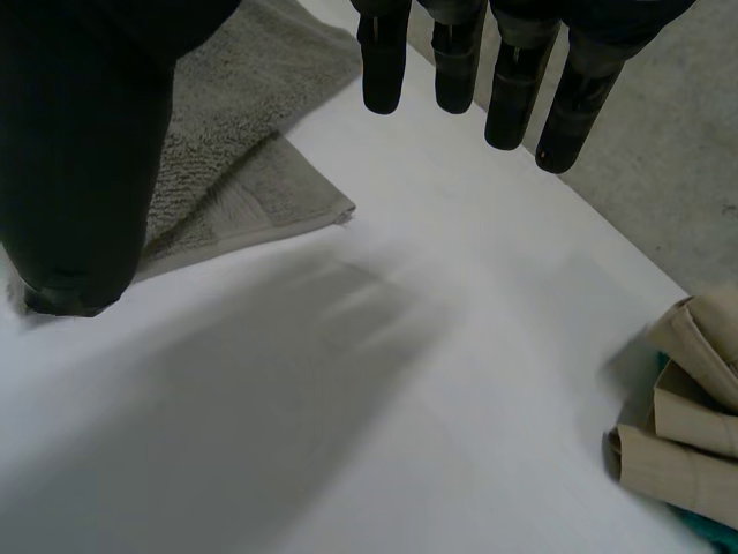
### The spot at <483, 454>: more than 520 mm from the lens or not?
No

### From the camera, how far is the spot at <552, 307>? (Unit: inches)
14.1 in

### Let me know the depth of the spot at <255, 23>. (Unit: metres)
0.405 m

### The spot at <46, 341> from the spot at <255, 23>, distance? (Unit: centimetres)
35.4 cm

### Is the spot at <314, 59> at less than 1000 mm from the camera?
Yes

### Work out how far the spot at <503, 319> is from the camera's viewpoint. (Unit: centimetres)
30.8 cm

